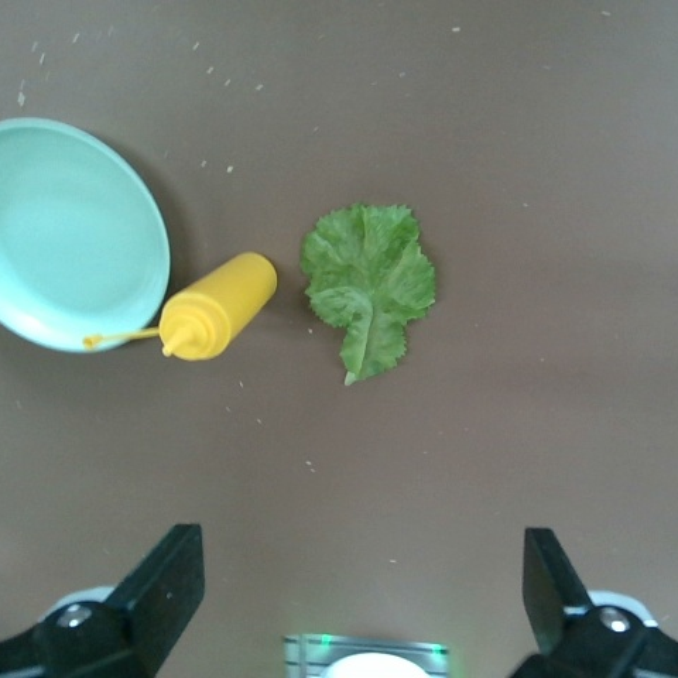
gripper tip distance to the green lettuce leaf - 34 centimetres
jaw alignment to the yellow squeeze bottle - 12 centimetres to the left / 5 centimetres up
